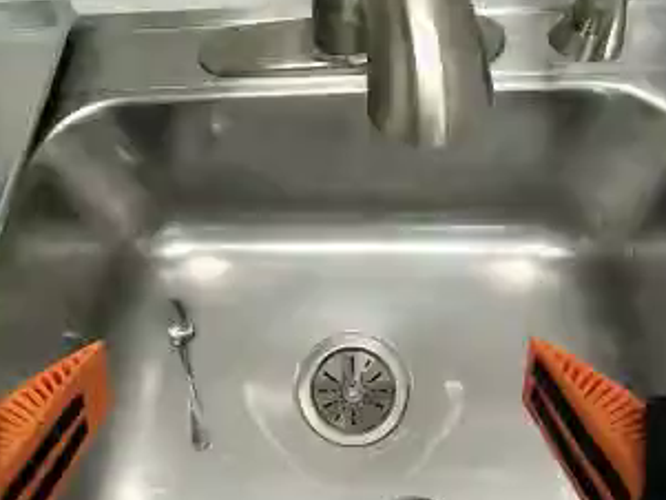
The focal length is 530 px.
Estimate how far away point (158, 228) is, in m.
0.597
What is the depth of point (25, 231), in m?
0.428
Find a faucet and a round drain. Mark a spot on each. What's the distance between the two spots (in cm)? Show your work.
Faucet: at (392, 7), depth ≈ 20.5 cm
Round drain: at (352, 383), depth ≈ 55.0 cm
Difference across the image ≈ 24.6 cm
Depth difference = 55.0 - 20.5 = 34.5 cm
Straight-line distance = √(difference across the image² + depth difference²) = √(24.6² + 34.5²) = 42.4 cm
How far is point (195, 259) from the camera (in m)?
0.607
